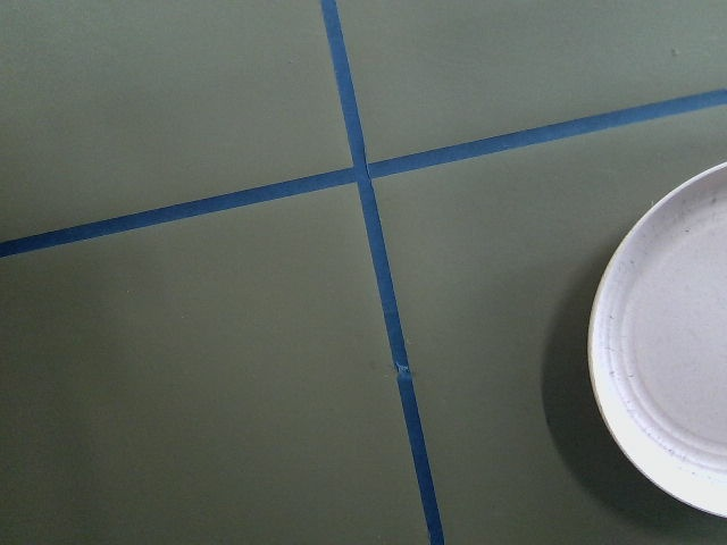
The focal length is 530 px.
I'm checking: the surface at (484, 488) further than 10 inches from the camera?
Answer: Yes.
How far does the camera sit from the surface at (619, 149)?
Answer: Around 13.2 inches.
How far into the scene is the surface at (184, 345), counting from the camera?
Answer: Depth: 14.1 inches.
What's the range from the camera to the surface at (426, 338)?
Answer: 13.8 inches from the camera.
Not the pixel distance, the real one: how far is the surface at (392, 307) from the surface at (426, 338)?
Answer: That's roughly 1.2 inches.
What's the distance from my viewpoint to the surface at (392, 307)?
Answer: The surface at (392, 307) sits about 13.8 inches away.
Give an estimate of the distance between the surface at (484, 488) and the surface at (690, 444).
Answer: About 5.3 inches.
